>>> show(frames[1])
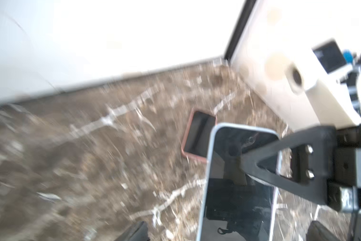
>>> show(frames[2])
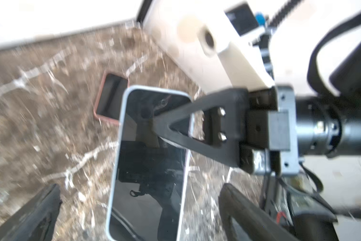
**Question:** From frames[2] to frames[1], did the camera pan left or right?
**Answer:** left

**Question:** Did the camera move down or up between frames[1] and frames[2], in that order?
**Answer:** down

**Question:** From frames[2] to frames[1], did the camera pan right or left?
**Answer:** left

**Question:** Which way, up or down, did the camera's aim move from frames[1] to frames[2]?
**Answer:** down

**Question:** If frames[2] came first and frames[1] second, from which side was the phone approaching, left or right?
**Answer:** left

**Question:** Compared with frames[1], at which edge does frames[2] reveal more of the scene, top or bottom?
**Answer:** bottom

